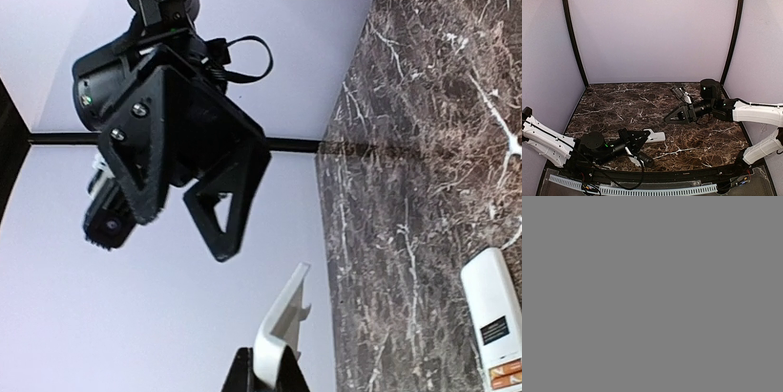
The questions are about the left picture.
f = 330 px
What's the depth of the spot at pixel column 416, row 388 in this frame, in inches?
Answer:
13.6 in.
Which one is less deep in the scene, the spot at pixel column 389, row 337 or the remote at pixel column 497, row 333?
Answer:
The remote at pixel column 497, row 333.
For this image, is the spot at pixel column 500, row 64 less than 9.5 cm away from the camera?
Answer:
No.
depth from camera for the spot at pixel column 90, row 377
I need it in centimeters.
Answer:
61.7 cm.
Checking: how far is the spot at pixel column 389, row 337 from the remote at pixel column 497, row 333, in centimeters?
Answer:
24.5 cm.
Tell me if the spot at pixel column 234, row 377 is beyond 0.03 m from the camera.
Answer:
Yes.
